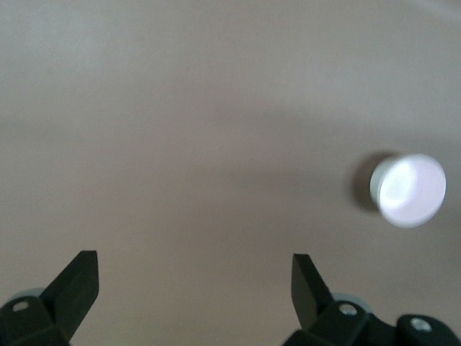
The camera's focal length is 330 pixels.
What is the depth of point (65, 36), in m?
0.50
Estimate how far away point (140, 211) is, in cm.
56.0
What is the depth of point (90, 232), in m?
0.56
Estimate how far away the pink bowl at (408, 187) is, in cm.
54.4
